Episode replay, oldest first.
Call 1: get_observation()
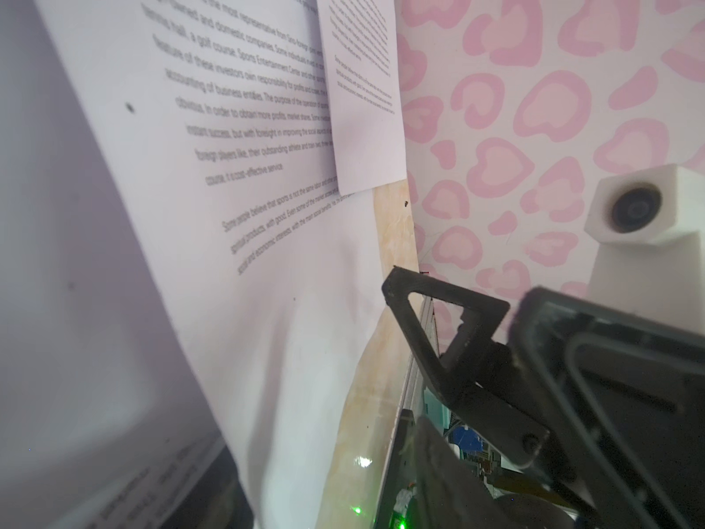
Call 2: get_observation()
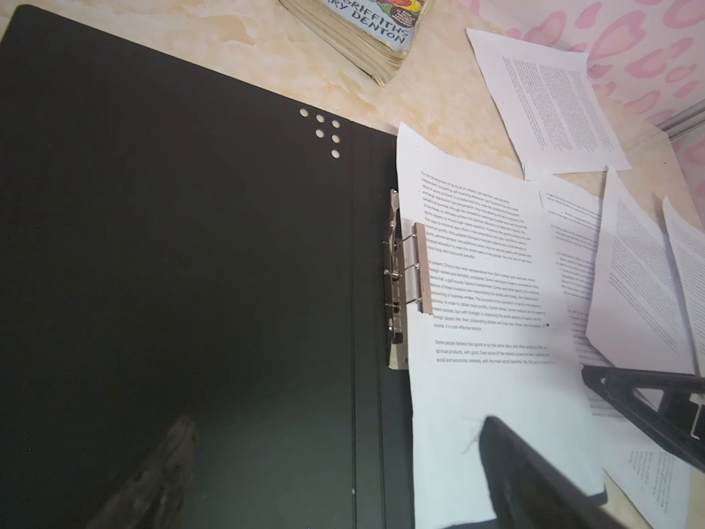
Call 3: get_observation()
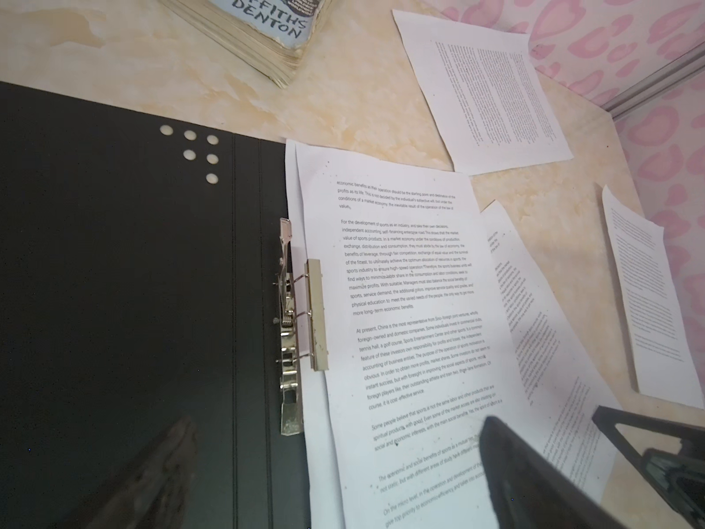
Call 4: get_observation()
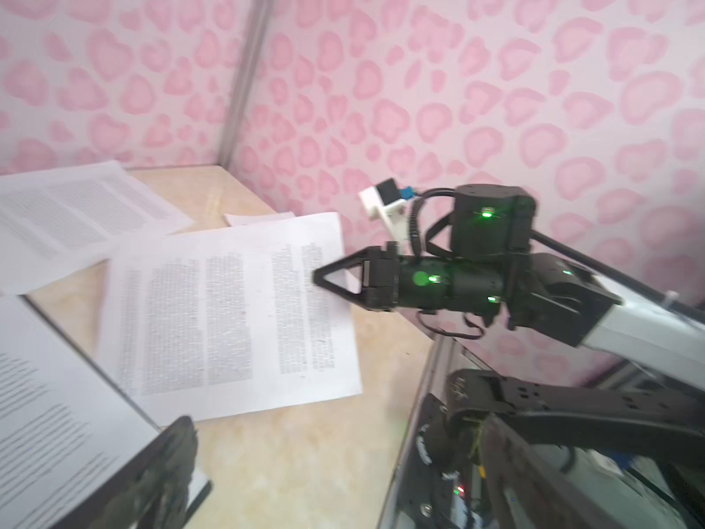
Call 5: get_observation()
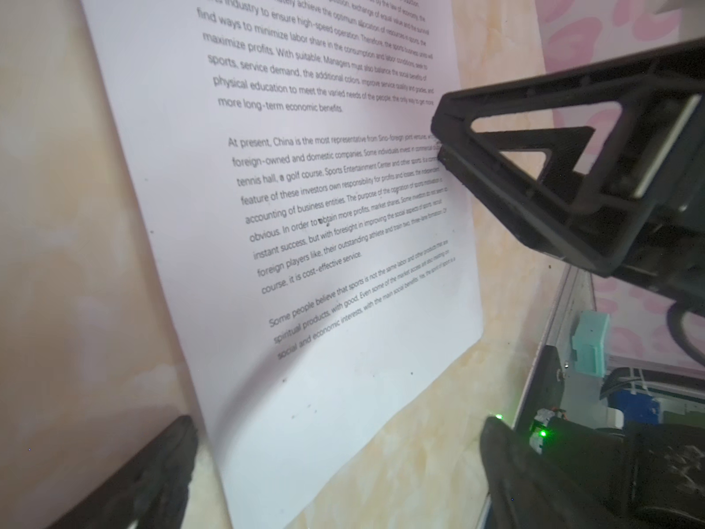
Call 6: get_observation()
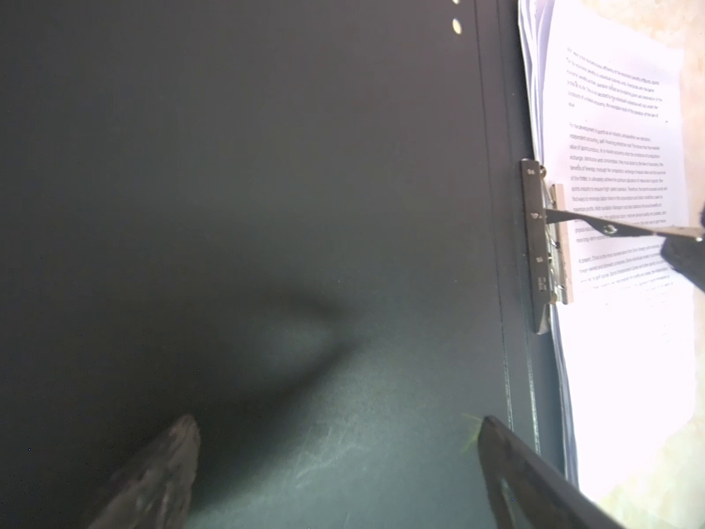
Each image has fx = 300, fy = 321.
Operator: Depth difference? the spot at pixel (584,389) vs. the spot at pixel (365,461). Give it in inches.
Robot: 3.4
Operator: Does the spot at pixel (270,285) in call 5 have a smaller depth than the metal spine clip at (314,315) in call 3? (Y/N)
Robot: Y
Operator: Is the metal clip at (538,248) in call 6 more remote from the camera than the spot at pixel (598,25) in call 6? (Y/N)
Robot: N
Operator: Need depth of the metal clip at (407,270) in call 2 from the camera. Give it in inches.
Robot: 9.2
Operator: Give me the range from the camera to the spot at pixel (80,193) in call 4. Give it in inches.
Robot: 18.8
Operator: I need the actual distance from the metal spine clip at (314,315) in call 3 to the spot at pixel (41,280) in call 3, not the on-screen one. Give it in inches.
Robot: 5.8
